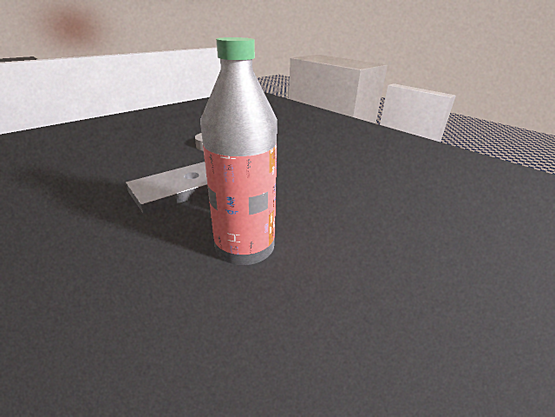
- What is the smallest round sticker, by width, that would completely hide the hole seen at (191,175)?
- 2.2 cm
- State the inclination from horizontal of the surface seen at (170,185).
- 0 deg
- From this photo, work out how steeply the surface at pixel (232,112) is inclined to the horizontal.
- 63 deg
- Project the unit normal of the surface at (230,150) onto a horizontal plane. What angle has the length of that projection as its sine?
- 90 deg
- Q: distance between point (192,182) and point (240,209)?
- 18.2 cm
